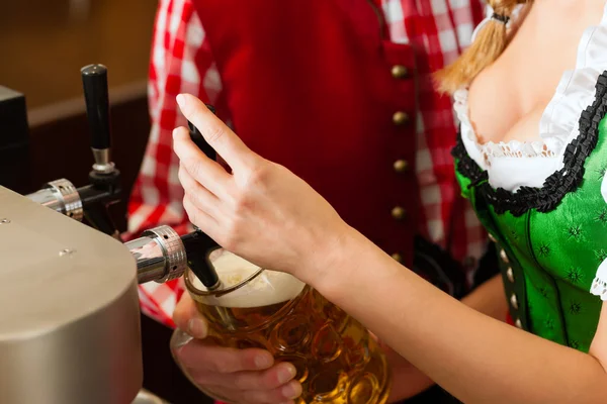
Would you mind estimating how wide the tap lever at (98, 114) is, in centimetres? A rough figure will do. 2 centimetres.
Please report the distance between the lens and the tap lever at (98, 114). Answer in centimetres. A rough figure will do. 105 centimetres.
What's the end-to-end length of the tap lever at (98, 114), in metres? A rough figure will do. 0.09 metres.
